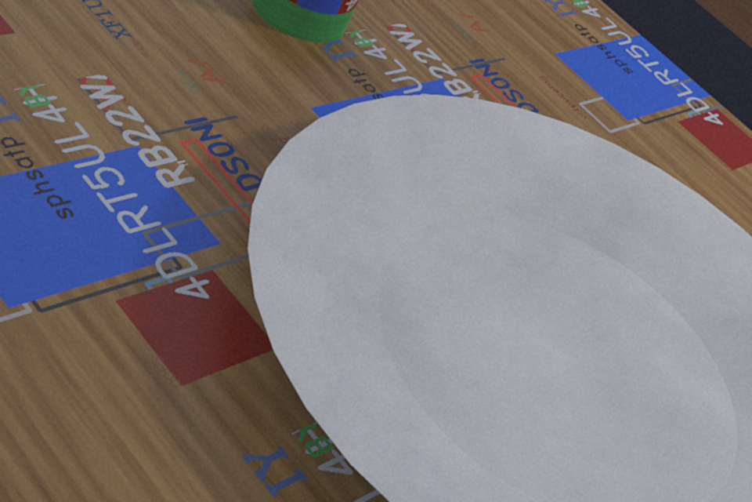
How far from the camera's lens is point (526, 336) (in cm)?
44.3

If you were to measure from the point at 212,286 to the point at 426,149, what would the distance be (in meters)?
0.12

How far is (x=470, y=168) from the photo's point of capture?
49.3cm

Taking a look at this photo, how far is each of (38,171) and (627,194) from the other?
0.780 ft

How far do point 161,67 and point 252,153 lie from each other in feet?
0.17

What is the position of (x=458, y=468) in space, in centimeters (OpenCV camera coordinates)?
(2.5, 6.6, 38.0)

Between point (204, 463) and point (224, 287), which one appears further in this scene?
point (224, 287)

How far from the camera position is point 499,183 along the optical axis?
49.7 centimetres

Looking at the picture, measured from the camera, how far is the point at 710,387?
46.2 cm

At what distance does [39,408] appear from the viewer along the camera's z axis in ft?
1.14

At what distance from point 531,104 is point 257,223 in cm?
20.5

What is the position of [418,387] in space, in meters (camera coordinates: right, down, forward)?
(0.014, 0.044, 0.404)

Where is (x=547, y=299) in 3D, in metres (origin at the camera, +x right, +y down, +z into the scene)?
(0.064, 0.018, 0.463)

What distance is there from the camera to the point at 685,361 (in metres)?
0.47

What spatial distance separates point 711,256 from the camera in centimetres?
50.7

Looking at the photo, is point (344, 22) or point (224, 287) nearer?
point (224, 287)

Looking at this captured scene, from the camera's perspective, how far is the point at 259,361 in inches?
15.40

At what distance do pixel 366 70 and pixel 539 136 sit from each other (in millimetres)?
80

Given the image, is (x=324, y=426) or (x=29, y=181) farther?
(x=29, y=181)

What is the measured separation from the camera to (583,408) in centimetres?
42.7

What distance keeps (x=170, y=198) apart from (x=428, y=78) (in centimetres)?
16.4

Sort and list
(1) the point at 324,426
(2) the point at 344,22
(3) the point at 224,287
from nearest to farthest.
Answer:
(1) the point at 324,426 → (3) the point at 224,287 → (2) the point at 344,22

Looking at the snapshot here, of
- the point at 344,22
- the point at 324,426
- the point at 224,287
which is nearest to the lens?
the point at 324,426
